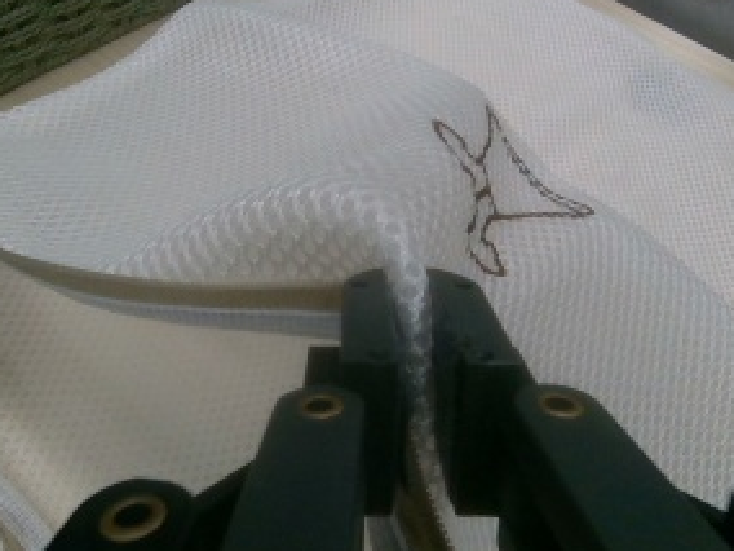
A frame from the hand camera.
- Is it the case that pixel <138, 327> lies farther from the camera than pixel <696, 148>? Write 1 for yes and 0 for no.
- 0
- Depth ordering question: pixel <531, 407> in front of pixel <637, 210> relative to the camera? Write 1 for yes and 0 for no.
- 1
- please estimate depth for pixel <208, 412>
- Roughly 7.8 inches.
